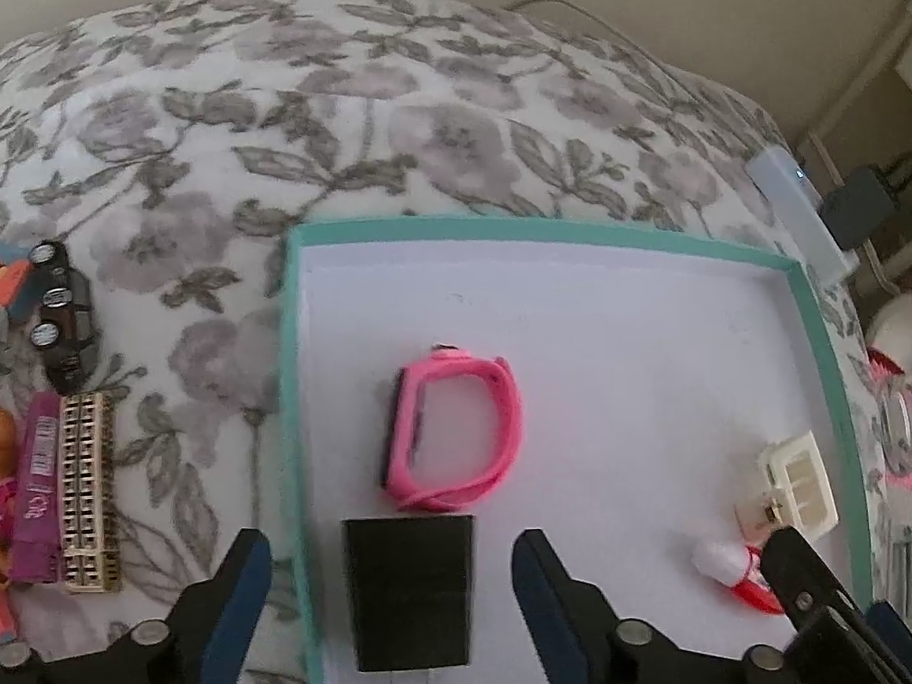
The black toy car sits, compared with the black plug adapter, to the left in the photo.
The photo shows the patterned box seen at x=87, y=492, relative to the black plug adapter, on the left.
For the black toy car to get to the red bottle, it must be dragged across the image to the right.
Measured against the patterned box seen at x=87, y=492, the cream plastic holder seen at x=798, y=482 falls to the right in the image.
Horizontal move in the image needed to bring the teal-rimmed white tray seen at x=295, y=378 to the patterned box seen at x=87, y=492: left.
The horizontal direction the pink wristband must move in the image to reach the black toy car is left.
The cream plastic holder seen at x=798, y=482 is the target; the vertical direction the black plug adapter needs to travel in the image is up.
